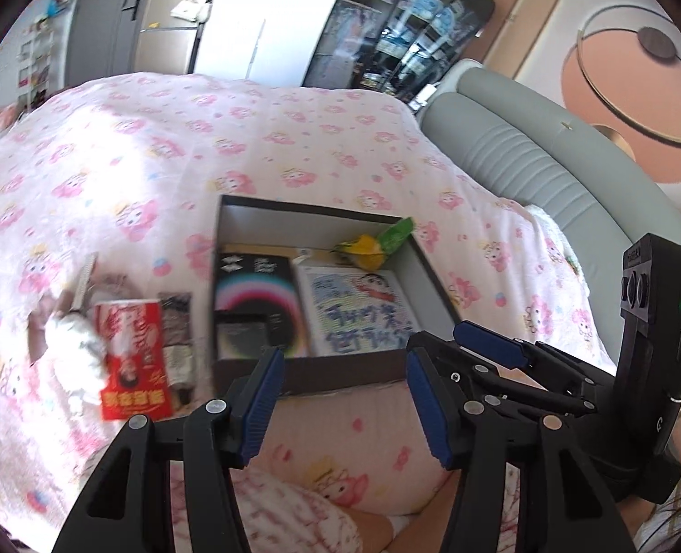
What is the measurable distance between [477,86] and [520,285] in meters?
1.124

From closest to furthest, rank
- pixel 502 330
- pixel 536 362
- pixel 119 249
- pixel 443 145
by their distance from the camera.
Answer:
1. pixel 536 362
2. pixel 119 249
3. pixel 502 330
4. pixel 443 145

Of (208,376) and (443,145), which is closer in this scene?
(208,376)

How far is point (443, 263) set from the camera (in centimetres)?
54.8

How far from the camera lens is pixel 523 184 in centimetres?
77.2

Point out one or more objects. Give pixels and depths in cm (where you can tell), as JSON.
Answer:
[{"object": "dark sachet", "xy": [177, 340], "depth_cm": 28.8}, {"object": "red packet", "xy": [134, 349], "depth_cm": 24.9}, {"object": "grey padded headboard", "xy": [527, 158], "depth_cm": 77.5}, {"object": "small black case", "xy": [241, 336], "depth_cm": 28.9}, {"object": "rainbow ring", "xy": [254, 304]}, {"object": "dark box", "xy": [309, 208], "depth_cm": 40.0}]

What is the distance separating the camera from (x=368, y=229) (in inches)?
18.02

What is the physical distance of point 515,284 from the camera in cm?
50.4

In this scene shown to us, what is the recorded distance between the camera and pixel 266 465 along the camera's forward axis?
25.8 centimetres

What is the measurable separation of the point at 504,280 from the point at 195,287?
1.862ft

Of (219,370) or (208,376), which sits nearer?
(219,370)

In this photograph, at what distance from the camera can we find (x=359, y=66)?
159.3 centimetres

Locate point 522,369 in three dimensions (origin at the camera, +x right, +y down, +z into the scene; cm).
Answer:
(12.0, 6.1, 14.8)

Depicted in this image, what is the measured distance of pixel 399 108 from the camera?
1.076 metres

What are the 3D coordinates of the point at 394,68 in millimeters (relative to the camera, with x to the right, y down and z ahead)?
(399, -1562, 1644)

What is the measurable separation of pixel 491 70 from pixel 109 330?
171.7 cm

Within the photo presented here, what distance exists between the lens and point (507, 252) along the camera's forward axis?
1.820 feet

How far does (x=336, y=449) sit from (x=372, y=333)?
16.0 centimetres
